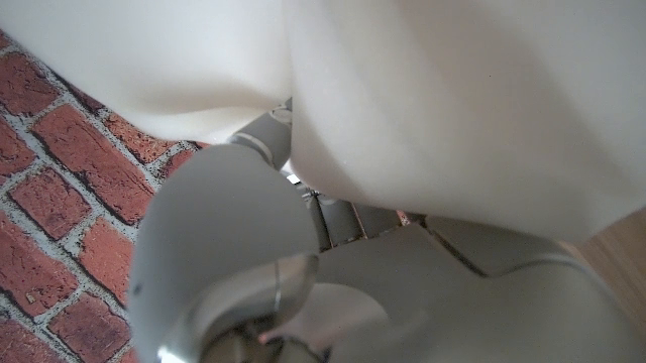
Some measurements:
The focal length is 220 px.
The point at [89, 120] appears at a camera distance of 314 millimeters.
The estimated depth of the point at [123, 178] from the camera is 315 millimeters.
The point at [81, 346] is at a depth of 284 millimeters.
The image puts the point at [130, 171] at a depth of 318 millimeters.
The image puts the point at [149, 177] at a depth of 323 millimeters.
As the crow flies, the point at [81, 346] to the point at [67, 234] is 131 millimeters.
